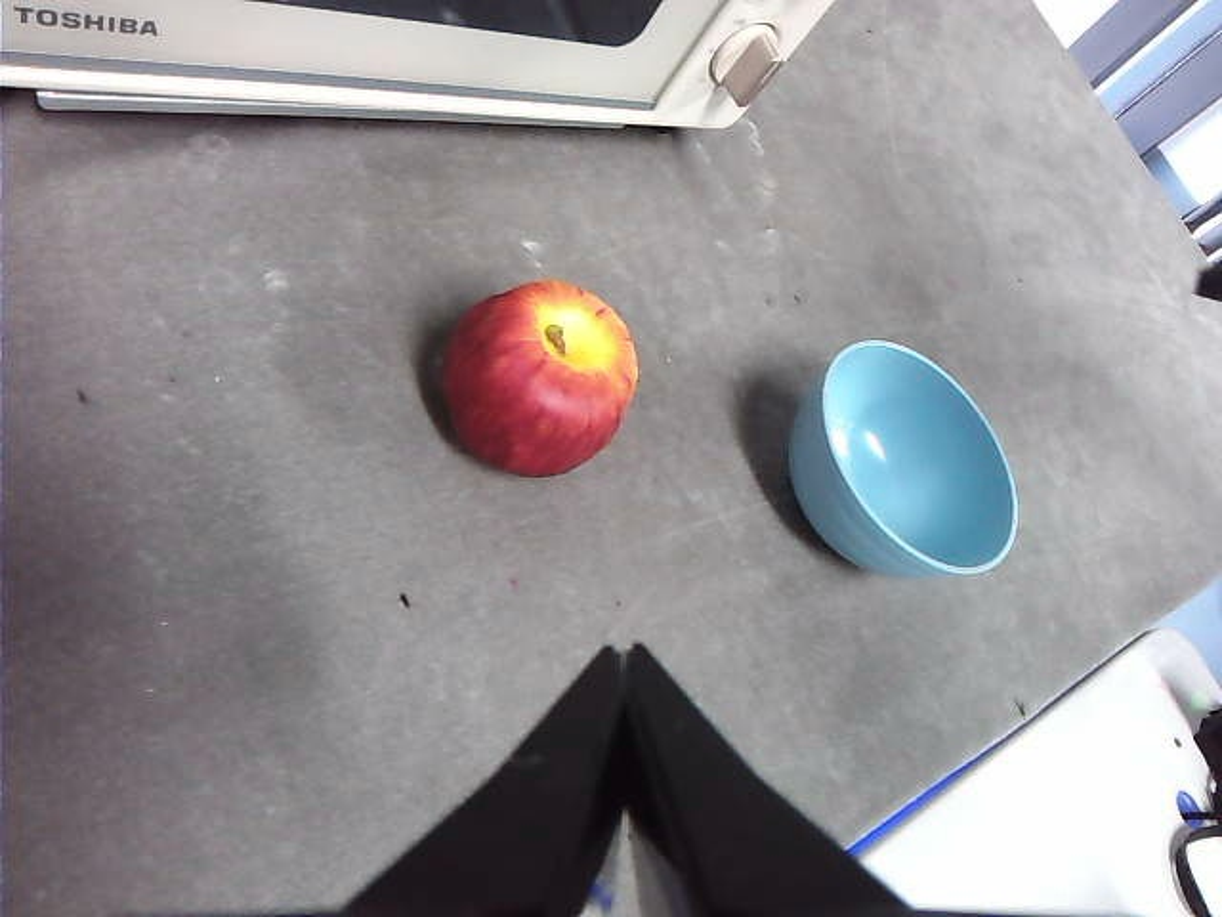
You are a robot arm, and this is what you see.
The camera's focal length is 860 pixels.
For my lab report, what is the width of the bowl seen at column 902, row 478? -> Probably around 11.7 cm.
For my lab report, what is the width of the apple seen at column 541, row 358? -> Probably around 7.4 cm.
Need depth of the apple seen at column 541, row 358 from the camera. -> Its depth is about 31.2 cm.
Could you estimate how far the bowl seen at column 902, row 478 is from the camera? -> 47.2 cm from the camera.
